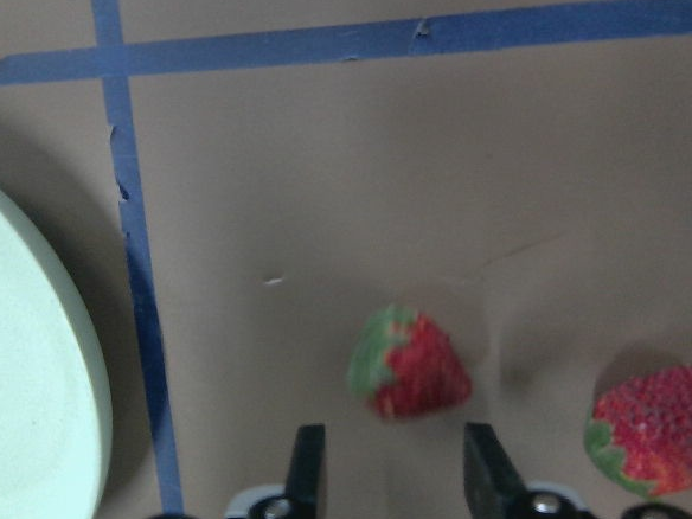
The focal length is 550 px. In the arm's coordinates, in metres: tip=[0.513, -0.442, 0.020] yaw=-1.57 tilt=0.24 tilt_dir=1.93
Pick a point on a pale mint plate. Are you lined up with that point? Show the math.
Pale mint plate: pixel (20, 388)
Spot straight below the gripper: (405, 421)
Offset right in the image ≈ -0.146 m
Offset up in the image ≈ 0.003 m
Image right, in the arm's axes = (cos(yaw), sin(yaw)) = (cos(-1.57), sin(-1.57)) = (0.001, -1.000)
Image up, in the arm's axes = (-sin(yaw), cos(yaw)) = (1.000, 0.001)
Move = offset right · image right + offset up · image up = -0.146 · (0.001, -1.000) + 0.003 · (1.000, 0.001) = (0.003, 0.146) m
New position = tip + move = (0.513, -0.442) + (0.003, 0.146) = (0.516, -0.296) m
Length of the move = √(0.003² + 0.146²) = 0.146 m
Lined up (within 0.02 m)? 0.146 ≥ 0.02, so no
